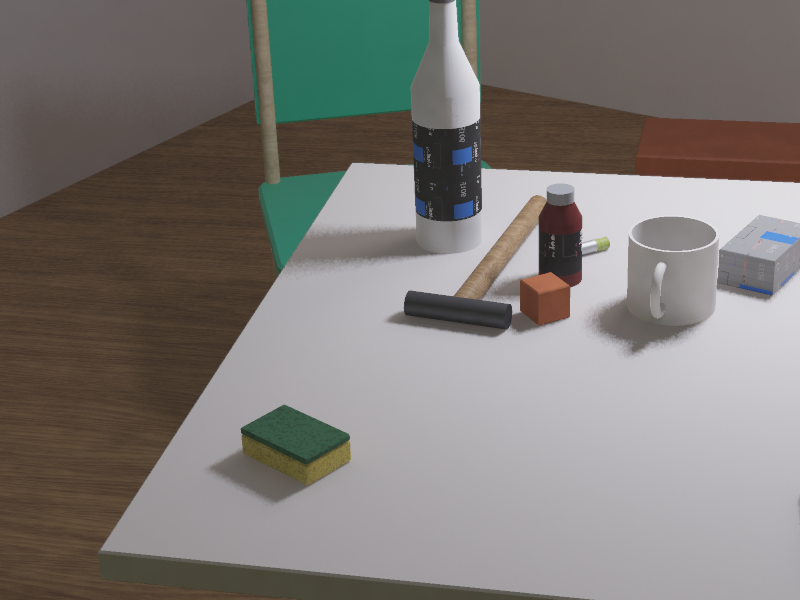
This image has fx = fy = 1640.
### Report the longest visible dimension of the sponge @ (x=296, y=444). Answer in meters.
0.09 meters

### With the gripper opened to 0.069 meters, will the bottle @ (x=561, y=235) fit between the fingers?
Yes

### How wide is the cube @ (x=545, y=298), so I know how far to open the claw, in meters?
0.05 meters

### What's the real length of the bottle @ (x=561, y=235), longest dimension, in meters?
0.10 meters

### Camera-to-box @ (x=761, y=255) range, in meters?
1.72 meters

